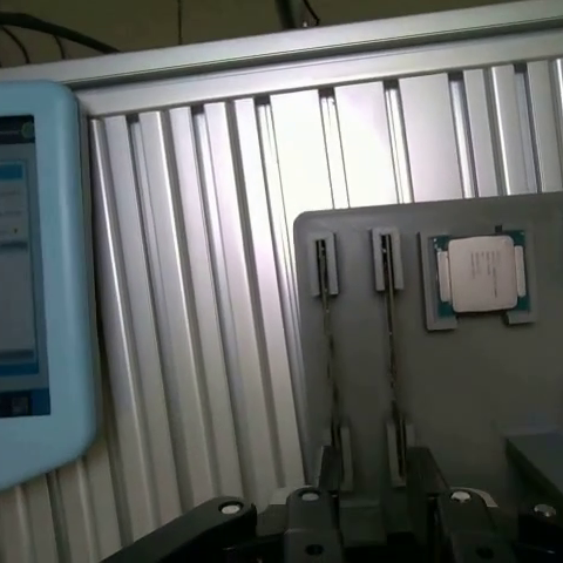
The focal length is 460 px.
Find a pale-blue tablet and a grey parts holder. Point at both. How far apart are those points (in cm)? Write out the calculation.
Pale-blue tablet: pixel (31, 351), depth: about 25.3 cm
Grey parts holder: pixel (487, 378), depth: about 27.6 cm
Offset across the image: about 26.0 cm
Depth offset = 27.6 - 25.3 = 2.3 cm
Total distance = sqrt(offset across the image^2 + depth offset^2) = sqrt(26.0^2 + 2.3^2) = 26.1 cm
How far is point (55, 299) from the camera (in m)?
0.252
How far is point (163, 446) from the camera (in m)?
0.289
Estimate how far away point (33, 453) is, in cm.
24.9
